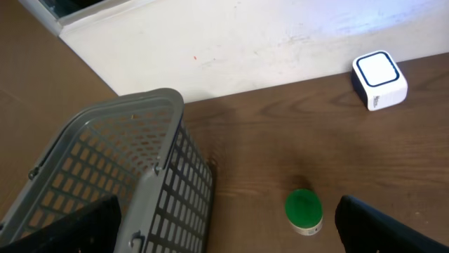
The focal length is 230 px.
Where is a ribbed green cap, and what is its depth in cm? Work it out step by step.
Position in the image: (303, 204)
Edges: (303, 189), (303, 228)
Apparent size = 228 - 189 = 39 px
Real size ≈ 6.8 cm
Distance from the camera = focal length * real size / apparent size = 230 * 6.8 / 39 = 40.1 cm
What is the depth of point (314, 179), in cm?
51.5
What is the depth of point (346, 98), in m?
0.610
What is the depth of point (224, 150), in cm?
64.9
